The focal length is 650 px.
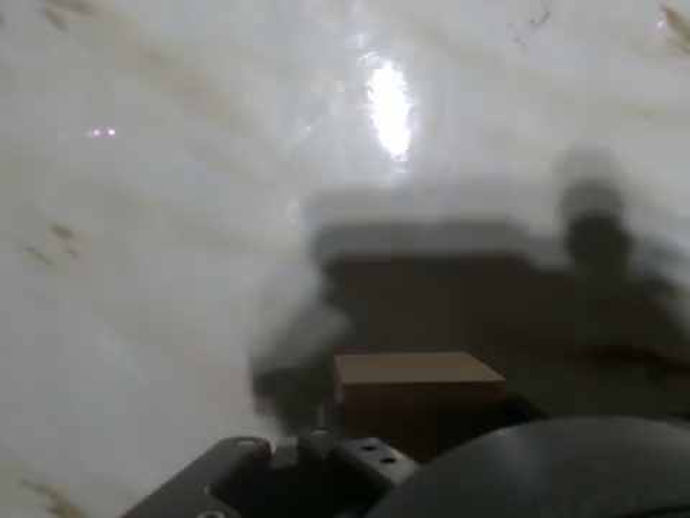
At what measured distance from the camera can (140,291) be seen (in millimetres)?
315

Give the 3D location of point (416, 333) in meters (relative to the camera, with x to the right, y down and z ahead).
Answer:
(0.034, 0.036, 0.316)

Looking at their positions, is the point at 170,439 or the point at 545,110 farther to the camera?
the point at 170,439

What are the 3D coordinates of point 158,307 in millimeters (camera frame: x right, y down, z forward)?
(-92, 24, 316)

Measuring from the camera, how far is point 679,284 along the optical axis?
312 mm

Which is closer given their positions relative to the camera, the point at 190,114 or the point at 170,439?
the point at 190,114

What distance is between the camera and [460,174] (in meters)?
0.307

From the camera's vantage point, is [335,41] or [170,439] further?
[170,439]

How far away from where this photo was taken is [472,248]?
1.020 ft

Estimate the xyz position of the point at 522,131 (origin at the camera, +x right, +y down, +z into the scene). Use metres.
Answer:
(0.081, -0.058, 0.304)

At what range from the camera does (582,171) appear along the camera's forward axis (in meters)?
0.306

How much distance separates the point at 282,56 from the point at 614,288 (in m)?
0.189

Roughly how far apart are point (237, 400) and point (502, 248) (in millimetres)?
149

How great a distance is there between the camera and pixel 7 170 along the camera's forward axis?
0.308m

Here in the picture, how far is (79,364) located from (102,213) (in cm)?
7.7

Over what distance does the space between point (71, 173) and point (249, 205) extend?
0.088 meters

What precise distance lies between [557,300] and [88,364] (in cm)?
23.1

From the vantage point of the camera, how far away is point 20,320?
0.318 meters

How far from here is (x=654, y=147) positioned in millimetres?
304

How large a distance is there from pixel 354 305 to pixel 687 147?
167 millimetres

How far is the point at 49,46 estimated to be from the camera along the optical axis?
0.301 m
